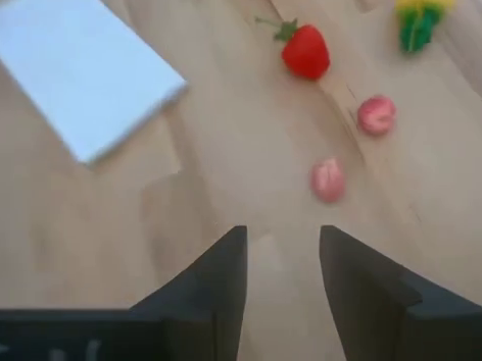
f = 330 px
Is the strawberry located at (305,55) sitting left or right of the fingertips?

Right.

After a 10 centimeters push forward along its pointing axis, is the end effector still shy of the strawberry located at (305,55)? Yes or no?

Yes.

From the wrist camera's point of view, how high or low is the strawberry located at (305,55) relative to the gripper's aim?

5.5 centimeters up.

